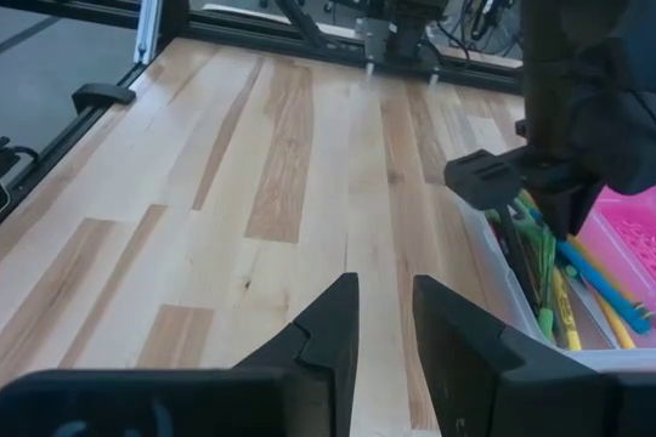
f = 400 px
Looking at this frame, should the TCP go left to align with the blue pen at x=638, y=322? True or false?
false
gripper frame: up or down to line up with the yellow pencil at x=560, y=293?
down
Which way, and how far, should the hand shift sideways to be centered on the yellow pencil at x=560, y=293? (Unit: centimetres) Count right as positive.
17.0
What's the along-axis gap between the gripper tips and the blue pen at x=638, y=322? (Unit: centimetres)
17.7
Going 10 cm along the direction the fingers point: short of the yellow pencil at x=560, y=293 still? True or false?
true
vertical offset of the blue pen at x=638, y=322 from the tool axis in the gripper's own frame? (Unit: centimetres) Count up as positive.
-13.4
